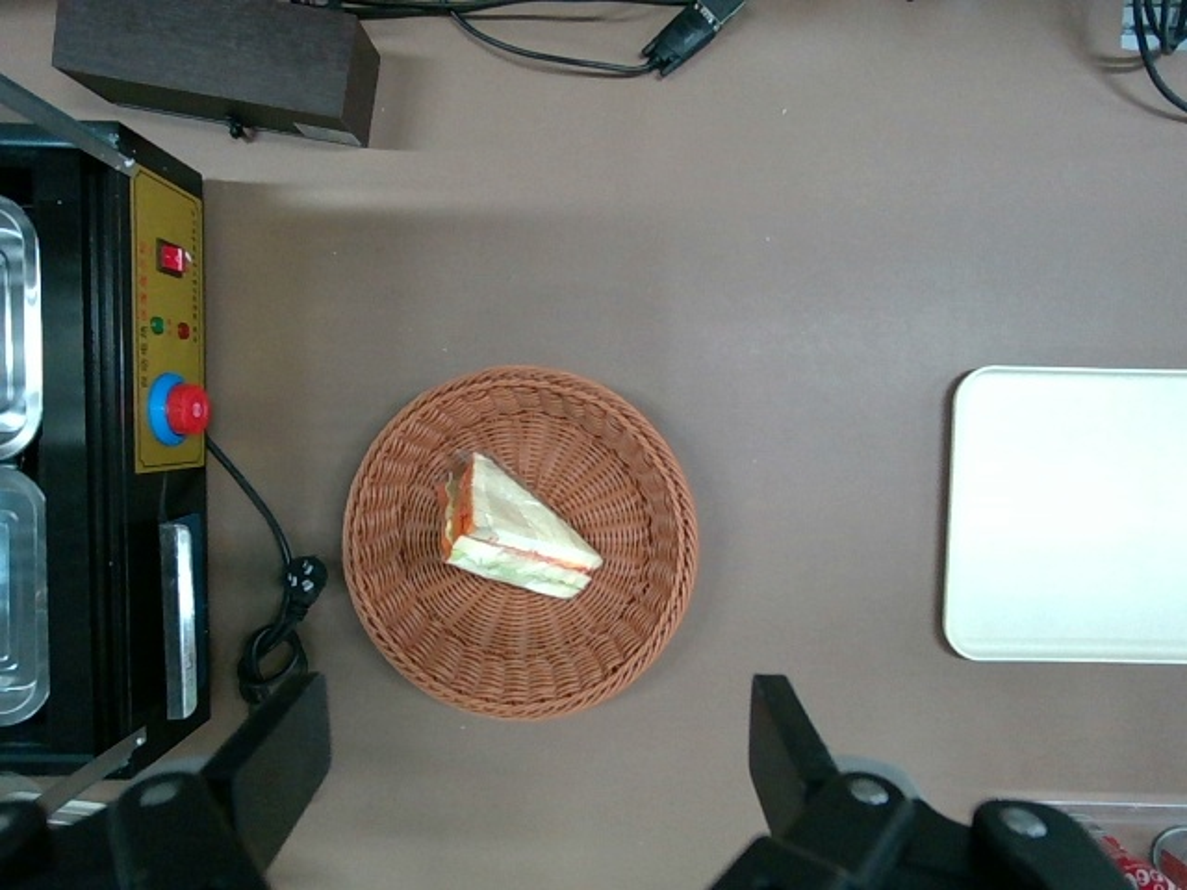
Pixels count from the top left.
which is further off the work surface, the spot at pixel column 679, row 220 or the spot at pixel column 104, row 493 spot at pixel column 104, row 493
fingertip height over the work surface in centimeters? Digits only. 48.2
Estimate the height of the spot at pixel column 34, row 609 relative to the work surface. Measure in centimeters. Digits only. 12.2
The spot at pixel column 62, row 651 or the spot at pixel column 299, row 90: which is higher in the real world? spot at pixel column 62, row 651
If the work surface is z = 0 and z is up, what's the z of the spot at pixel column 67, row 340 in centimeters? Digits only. 13.3
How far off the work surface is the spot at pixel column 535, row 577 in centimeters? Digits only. 7.3
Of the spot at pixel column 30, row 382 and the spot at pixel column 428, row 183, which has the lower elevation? spot at pixel column 428, row 183
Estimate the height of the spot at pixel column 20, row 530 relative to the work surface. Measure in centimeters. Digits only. 11.8
